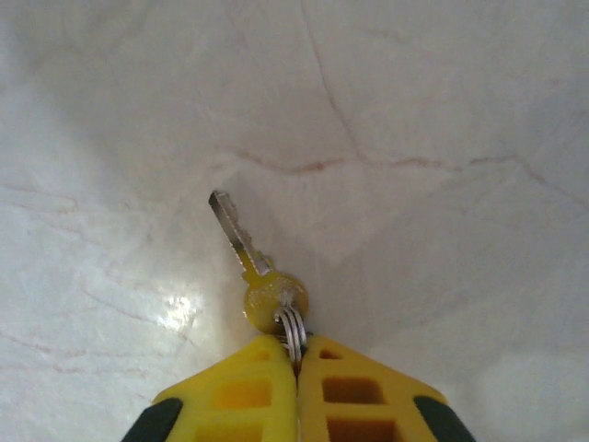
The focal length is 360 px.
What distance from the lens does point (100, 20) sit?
0.077 metres

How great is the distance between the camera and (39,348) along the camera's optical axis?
0.098 metres

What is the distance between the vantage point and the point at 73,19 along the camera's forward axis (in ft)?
0.254

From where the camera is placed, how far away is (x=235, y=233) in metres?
0.087

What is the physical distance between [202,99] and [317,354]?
2.46 inches

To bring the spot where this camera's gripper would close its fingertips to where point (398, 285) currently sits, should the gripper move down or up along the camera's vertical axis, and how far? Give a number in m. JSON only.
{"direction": "up", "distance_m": 0.019}

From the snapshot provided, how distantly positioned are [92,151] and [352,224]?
6.4cm

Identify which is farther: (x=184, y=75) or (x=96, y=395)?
(x=96, y=395)

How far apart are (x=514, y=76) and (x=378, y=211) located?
4.1cm

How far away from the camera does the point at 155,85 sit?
0.080 metres

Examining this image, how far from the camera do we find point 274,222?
8.8 cm

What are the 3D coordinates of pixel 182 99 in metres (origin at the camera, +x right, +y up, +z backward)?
(-0.024, 0.028, -0.081)

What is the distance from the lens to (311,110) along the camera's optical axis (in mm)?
81

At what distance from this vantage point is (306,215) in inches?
3.43

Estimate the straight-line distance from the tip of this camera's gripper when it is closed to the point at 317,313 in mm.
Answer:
13

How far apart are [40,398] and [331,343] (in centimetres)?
8.6

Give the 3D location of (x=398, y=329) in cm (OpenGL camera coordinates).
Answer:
(2.8, -2.8, -9.4)

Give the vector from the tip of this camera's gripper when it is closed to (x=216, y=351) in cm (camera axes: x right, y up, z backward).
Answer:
(-2.1, 0.0, -0.4)

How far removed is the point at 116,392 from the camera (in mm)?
101

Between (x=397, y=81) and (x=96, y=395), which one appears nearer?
(x=397, y=81)

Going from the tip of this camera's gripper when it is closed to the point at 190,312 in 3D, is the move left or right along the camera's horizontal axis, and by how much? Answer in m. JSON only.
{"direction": "left", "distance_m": 0.028}

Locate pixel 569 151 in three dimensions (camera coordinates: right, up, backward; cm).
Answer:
(6.4, 1.6, -8.2)

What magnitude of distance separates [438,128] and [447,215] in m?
0.021

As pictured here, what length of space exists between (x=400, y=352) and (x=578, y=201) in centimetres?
5.6
